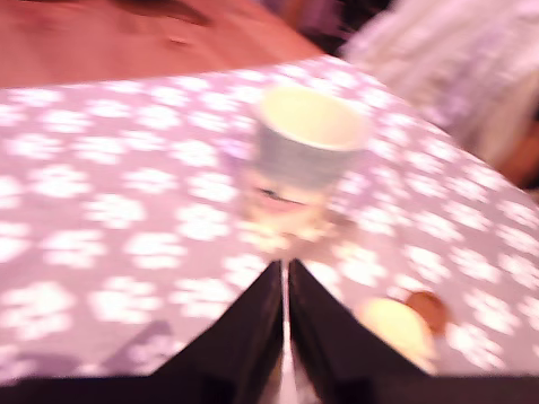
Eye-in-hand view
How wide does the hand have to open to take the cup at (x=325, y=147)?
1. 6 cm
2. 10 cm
1.
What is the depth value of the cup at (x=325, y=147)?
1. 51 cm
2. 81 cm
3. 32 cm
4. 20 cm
3.
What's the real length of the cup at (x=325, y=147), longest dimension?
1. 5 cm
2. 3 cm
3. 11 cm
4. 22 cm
3.
